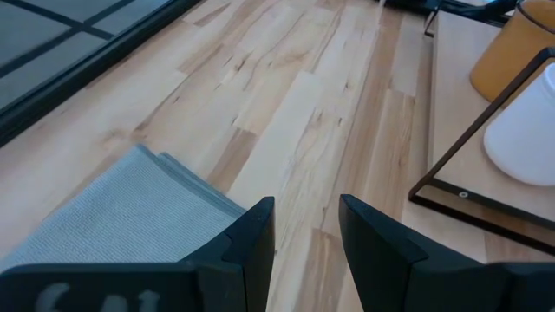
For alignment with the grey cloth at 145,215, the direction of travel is left.
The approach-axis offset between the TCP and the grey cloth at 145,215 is 0.11 meters.
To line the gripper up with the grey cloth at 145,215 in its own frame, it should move 0.13 meters left and 0.07 meters down.
